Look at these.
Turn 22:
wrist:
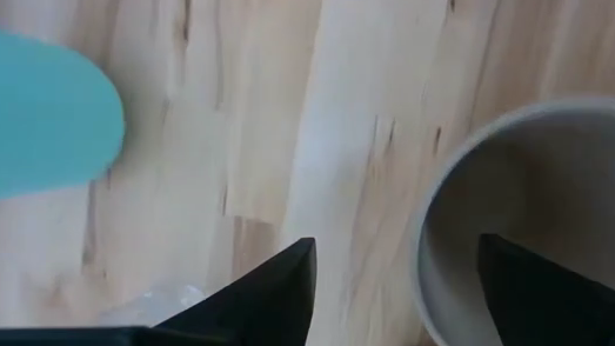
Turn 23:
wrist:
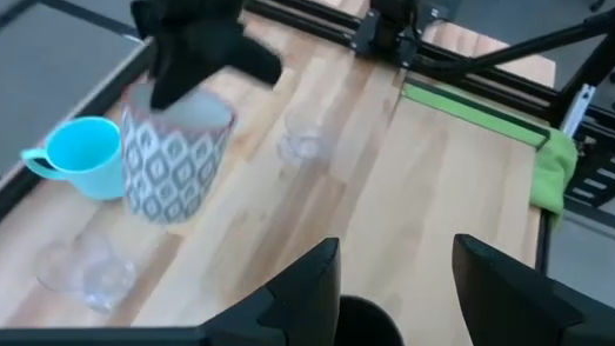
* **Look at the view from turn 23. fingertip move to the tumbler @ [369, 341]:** left 0.4 cm, then down 14.8 cm, then forward 12.8 cm
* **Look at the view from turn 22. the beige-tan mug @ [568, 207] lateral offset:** right 9.3 cm
